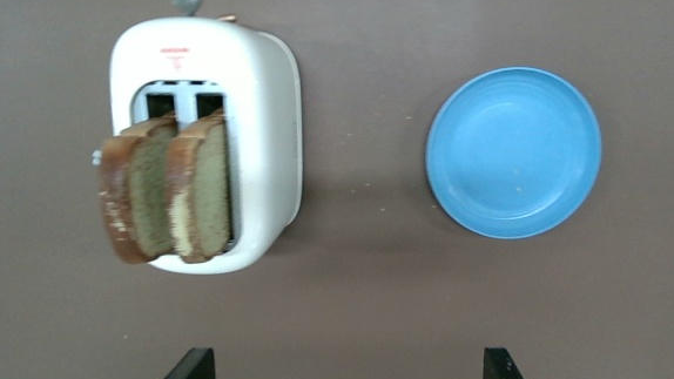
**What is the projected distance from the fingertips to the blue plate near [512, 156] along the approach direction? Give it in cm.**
Measured along the approach axis, the fingertips are short of the blue plate near [512, 156] by 38.0 centimetres.

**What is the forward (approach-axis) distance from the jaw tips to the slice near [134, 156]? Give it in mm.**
Projected onto the approach axis, the distance from the fingertips to the slice near [134, 156] comes to 167 millimetres.

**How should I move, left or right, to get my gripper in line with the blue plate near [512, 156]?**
Relative to the gripper, the blue plate near [512, 156] is on the right.

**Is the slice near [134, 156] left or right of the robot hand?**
In the photo, the slice near [134, 156] is found to the left of the gripper.

